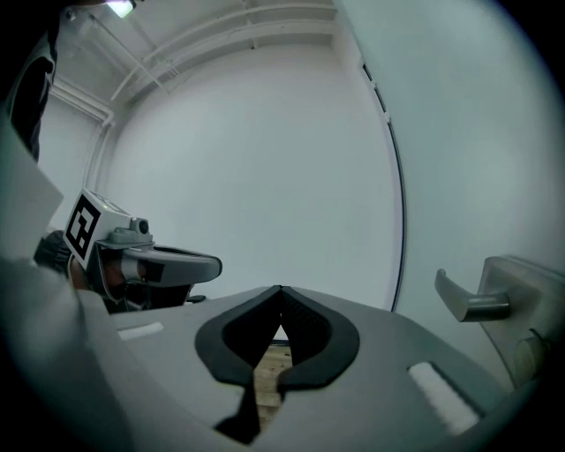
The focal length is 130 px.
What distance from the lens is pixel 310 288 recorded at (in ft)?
2.550

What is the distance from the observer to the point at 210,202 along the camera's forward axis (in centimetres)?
86.3

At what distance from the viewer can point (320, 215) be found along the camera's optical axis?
780 mm

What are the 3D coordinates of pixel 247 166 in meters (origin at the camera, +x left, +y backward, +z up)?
(0.241, -0.842, 0.387)

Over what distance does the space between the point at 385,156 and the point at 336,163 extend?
330 millimetres

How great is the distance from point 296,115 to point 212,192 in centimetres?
82.3

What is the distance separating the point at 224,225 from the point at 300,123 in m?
0.887

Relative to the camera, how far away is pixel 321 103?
2.577 feet

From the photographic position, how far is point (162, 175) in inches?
36.05

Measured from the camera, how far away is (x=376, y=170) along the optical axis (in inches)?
27.41

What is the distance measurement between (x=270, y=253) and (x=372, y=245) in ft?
2.030

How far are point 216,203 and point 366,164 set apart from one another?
101.5 centimetres

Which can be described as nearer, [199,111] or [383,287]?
[383,287]

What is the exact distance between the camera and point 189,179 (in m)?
0.885

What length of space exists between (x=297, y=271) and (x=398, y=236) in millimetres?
626

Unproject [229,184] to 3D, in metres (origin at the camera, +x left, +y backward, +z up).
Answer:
(0.362, -0.851, 0.264)

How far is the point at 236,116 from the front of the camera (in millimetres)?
866

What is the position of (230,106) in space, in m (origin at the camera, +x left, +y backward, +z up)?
(0.447, -0.875, 1.002)

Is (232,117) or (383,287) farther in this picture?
(232,117)

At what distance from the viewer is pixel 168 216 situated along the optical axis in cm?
89.7
